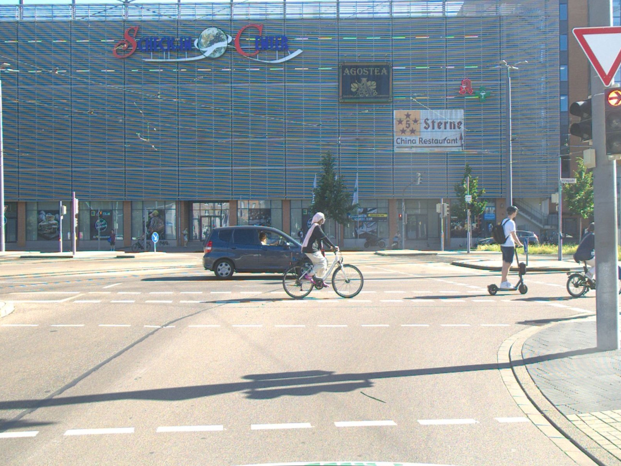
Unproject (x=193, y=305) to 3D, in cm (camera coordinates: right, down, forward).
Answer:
(-230, 135, 1240)

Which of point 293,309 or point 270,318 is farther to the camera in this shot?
point 293,309

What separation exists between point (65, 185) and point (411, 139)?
34.9 metres

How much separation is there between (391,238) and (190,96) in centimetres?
2433

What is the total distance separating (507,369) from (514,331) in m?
2.79

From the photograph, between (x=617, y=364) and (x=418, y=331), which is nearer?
(x=617, y=364)

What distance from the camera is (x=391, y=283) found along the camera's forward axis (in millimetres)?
17012

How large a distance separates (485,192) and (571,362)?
56834 millimetres

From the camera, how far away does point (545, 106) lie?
204ft

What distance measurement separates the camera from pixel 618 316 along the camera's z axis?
11011 millimetres

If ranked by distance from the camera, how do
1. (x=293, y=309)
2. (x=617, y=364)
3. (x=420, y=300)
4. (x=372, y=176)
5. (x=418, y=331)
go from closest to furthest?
1. (x=617, y=364)
2. (x=418, y=331)
3. (x=293, y=309)
4. (x=420, y=300)
5. (x=372, y=176)

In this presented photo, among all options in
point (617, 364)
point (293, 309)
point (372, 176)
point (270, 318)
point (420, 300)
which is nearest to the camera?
point (617, 364)

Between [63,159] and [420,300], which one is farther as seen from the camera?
[63,159]

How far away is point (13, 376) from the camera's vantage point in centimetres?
646

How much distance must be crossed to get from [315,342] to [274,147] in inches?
2168

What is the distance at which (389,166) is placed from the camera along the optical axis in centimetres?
6229

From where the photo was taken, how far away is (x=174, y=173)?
6308 cm

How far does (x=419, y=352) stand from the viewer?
8091mm

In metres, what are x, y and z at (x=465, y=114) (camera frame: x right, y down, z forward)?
(15.44, -11.27, 62.09)

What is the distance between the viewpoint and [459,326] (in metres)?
10.2

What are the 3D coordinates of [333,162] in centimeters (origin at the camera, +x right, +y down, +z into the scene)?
(233, -668, 6245)

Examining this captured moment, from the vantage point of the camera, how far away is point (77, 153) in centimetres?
6331

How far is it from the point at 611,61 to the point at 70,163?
2448 inches
